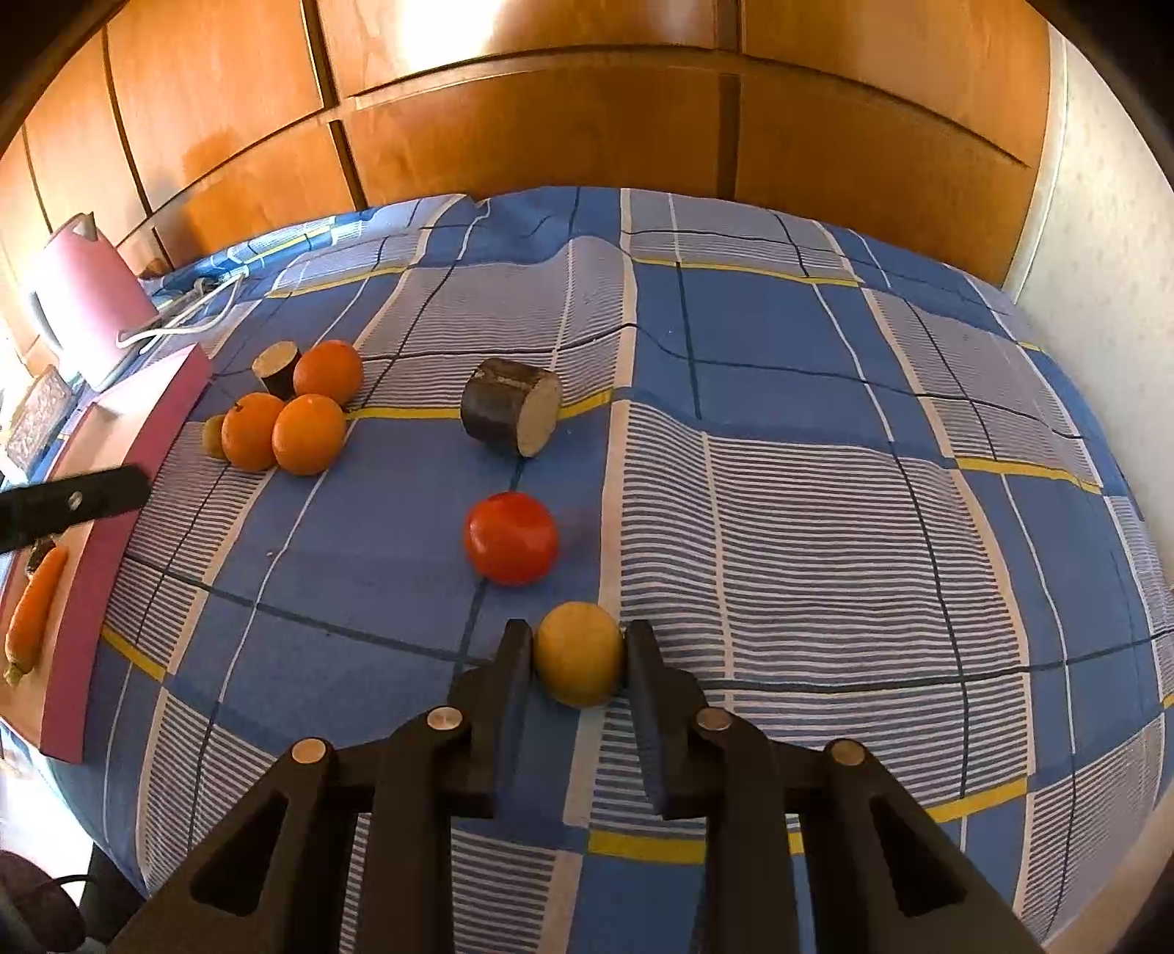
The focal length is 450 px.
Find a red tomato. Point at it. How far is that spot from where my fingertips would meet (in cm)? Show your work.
Where the fingertips would meet: at (581, 637), depth ≈ 12.9 cm
Red tomato: at (511, 534), depth ≈ 13.3 cm
Ahead = object depth - fingertip depth = 13.3 - 12.9 = 0.4 cm
Right of the fingertips ≈ -2.1 cm
Down from the fingertips ≈ -3.0 cm
Straight-line distance = sqrt(ahead^2 + right^2 + down^2) = sqrt(0.4^2 + (-2.1)^2 + (-3.0)^2) = 3.7 cm
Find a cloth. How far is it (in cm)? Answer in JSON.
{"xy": [817, 455], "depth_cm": 17.0}
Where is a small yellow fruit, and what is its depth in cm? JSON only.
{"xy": [580, 641], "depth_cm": 11.0}
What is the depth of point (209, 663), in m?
0.128
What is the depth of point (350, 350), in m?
0.198
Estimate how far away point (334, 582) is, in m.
0.149
